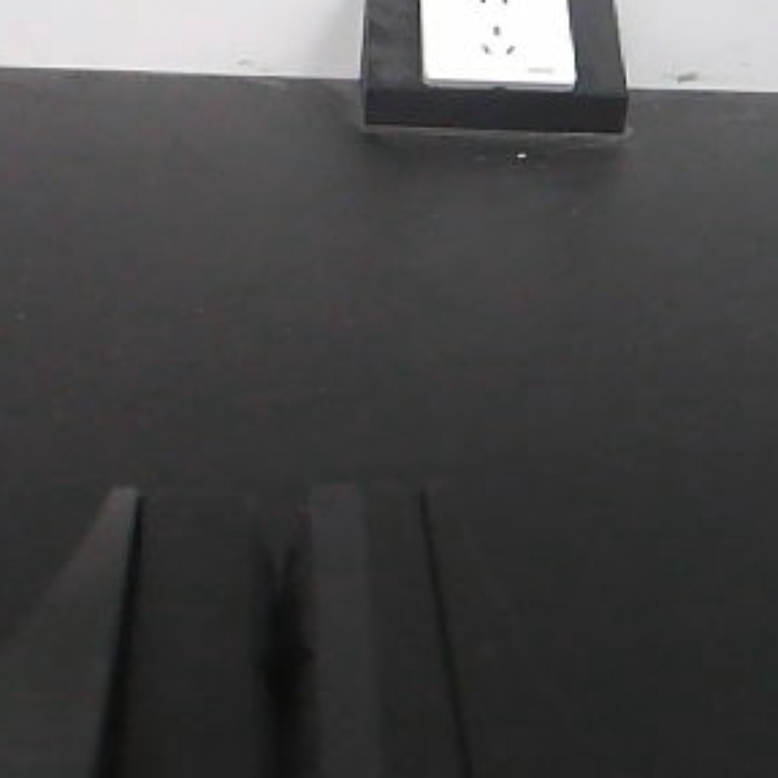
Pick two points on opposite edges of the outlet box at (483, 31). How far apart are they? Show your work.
Real size ≈ 8.4 cm
Opposite edges: (424, 31), (570, 31)
Size in pixels = 570 - 424 = 146 px
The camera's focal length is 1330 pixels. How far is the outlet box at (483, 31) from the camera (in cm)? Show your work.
Depth = focal length · real size / size in pixels = 1330 · 8.4 / 146 = 76.5 cm
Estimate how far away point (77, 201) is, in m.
0.641
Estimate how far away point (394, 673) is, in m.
0.092
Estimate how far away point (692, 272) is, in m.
0.591
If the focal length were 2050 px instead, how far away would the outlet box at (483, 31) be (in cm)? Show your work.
Depth = focal length · real size / size in pixels = 2050 · 8.4 / 146 = 117.9 cm
